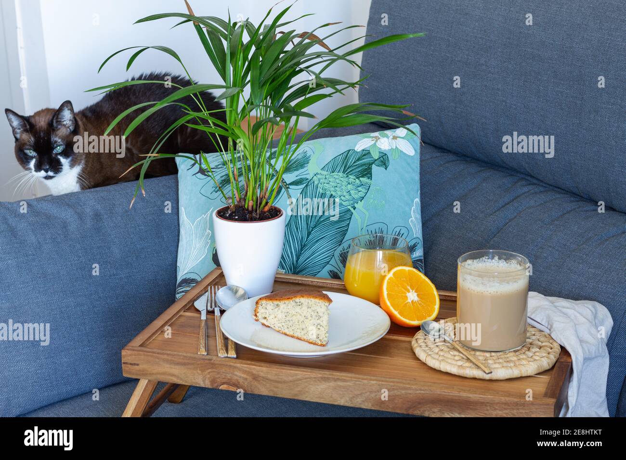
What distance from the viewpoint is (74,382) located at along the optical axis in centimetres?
112

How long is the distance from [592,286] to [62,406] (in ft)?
3.26

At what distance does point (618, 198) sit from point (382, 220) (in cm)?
46

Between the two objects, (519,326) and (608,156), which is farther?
(608,156)

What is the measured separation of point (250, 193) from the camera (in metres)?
1.05

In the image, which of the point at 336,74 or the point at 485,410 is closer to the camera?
the point at 485,410

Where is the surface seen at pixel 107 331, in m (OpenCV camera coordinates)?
(-0.40, 0.20, 1.17)

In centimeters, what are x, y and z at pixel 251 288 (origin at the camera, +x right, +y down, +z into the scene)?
(-11, 10, 106)

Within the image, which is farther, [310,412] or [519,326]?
[310,412]

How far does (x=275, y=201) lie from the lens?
128 centimetres

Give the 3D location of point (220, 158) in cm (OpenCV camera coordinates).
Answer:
(-21, -16, 134)

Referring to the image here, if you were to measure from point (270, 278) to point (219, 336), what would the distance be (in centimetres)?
19

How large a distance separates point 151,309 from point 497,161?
2.72 ft

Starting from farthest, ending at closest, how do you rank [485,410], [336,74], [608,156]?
[336,74], [608,156], [485,410]

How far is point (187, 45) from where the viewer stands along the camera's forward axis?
6.91 ft

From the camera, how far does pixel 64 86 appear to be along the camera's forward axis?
1.82m

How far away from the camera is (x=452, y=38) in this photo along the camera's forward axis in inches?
53.7

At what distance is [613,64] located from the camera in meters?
1.06

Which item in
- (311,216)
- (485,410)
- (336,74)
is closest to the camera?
(485,410)

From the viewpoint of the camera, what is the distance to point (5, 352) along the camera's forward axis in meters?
1.05

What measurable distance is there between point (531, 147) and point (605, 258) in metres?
0.27

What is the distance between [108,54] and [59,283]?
3.36 feet

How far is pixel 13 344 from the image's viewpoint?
106 cm
